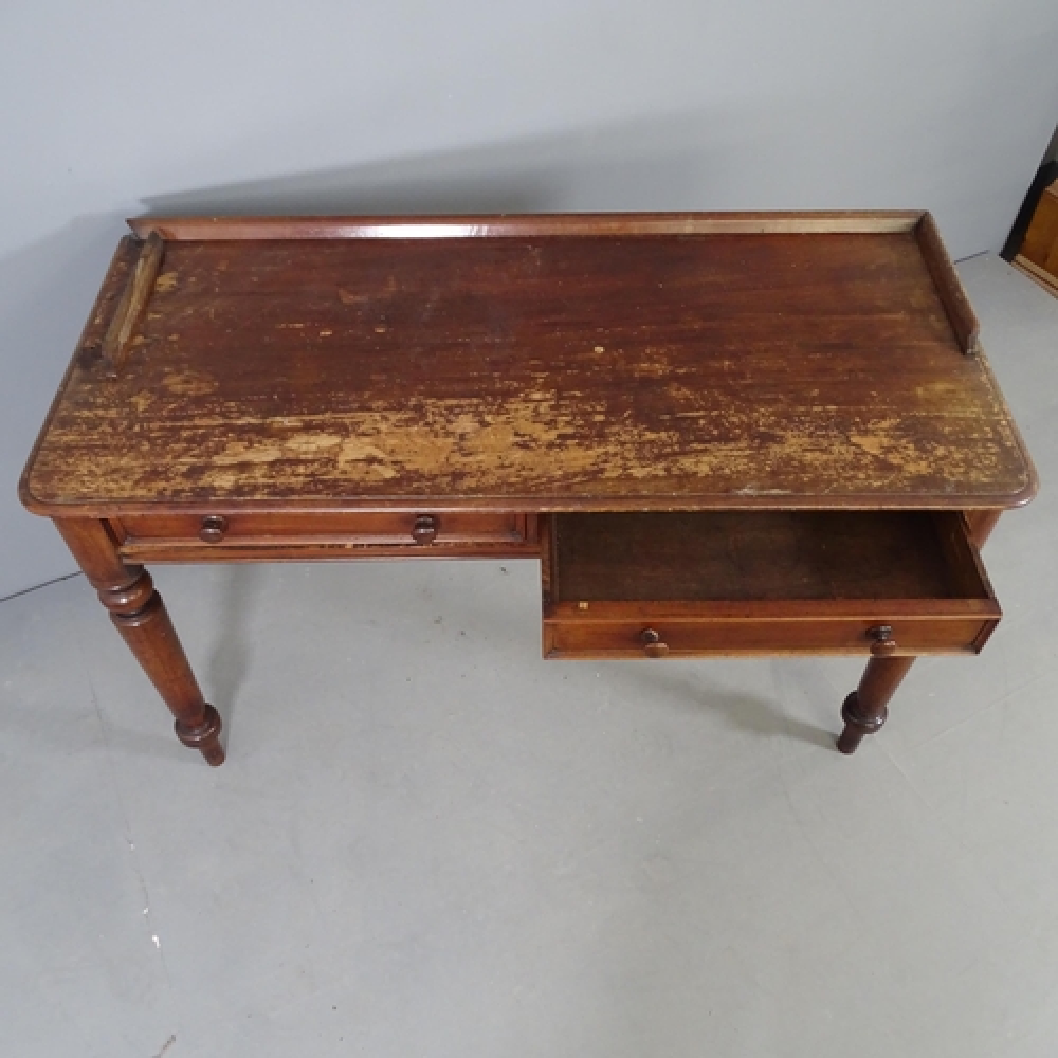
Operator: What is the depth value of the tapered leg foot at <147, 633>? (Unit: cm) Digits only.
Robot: 190
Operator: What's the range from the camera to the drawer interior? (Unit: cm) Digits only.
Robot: 189
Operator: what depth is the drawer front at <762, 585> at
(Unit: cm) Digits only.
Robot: 187
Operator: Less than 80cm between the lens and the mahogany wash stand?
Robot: nope
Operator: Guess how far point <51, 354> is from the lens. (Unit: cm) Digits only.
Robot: 209
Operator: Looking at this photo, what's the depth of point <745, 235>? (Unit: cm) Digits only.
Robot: 199
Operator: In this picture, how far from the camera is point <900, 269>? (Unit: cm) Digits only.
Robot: 195
